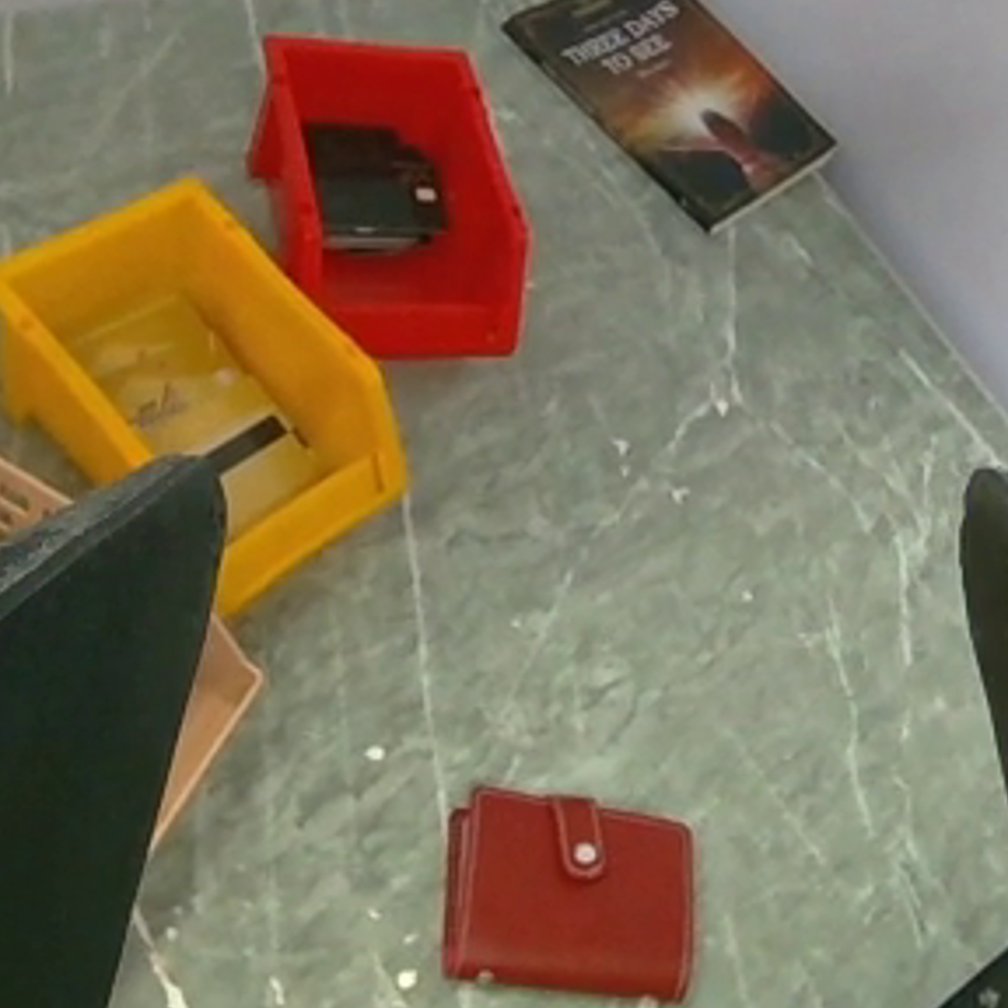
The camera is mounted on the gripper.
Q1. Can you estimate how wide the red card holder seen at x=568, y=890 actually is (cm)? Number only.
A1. 10.8

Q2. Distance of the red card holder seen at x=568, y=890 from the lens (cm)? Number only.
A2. 59.0

